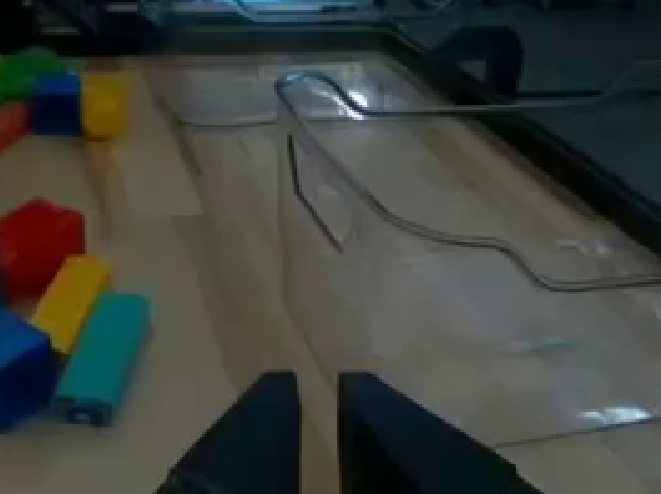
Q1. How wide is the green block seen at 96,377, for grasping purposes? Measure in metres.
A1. 0.026 m

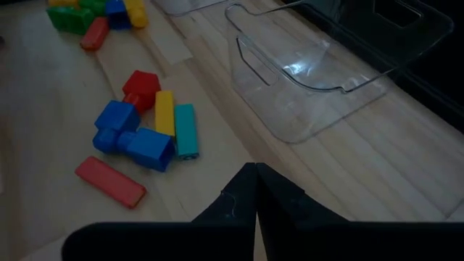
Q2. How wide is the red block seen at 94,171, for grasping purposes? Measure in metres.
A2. 0.023 m

